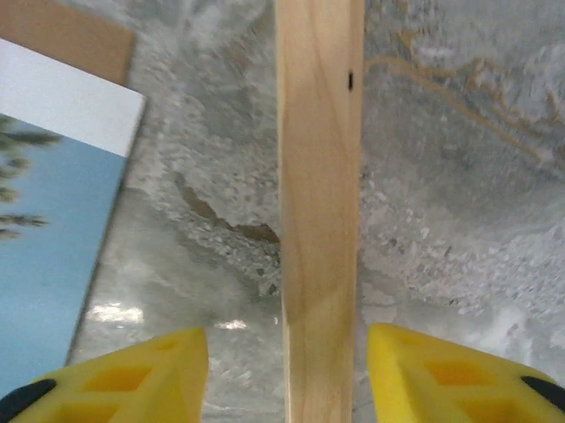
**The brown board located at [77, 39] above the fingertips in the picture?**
yes

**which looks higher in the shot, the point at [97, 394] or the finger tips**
the finger tips

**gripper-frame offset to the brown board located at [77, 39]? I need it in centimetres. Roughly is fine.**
5 left; 7 up; 2 forward

